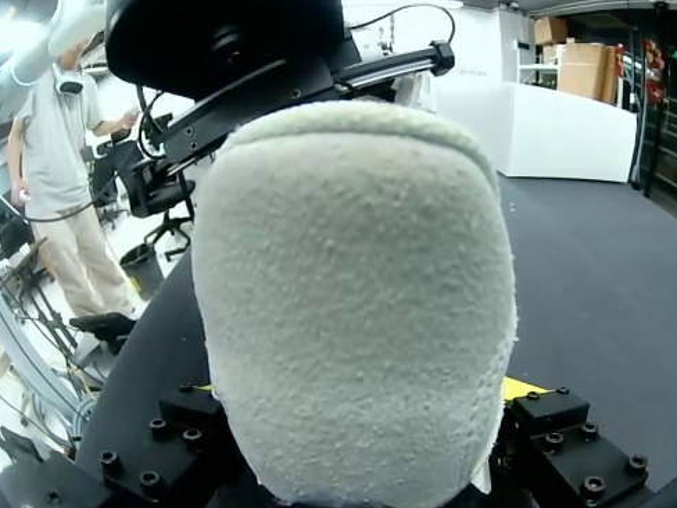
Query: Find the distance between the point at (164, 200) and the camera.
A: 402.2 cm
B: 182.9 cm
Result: B
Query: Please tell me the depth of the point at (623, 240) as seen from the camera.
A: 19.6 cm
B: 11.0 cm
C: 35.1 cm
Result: A
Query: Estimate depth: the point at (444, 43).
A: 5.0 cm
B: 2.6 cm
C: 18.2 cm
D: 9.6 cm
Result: D
